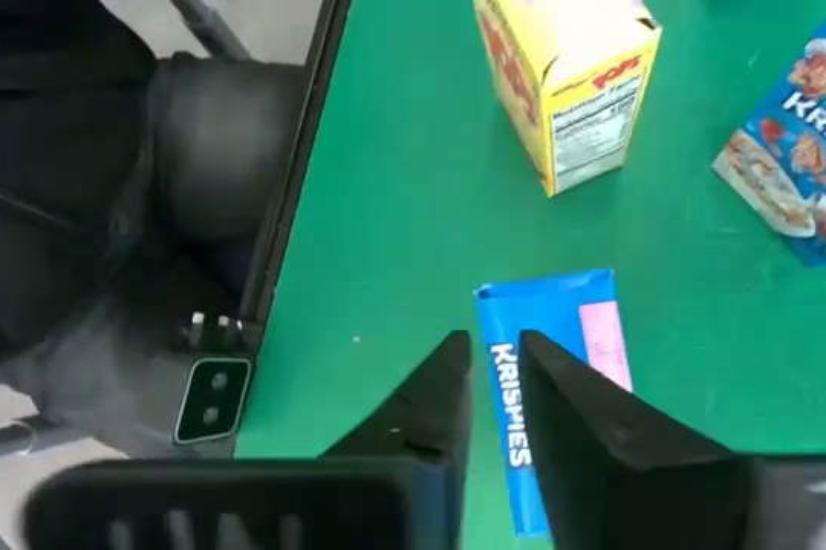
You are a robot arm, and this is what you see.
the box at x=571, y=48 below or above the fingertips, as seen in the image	above
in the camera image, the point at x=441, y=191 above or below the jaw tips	above
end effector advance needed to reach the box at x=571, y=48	7.1 centimeters
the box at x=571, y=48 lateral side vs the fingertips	right
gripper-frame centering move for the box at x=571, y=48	right: 2.4 centimeters / up: 6.7 centimeters
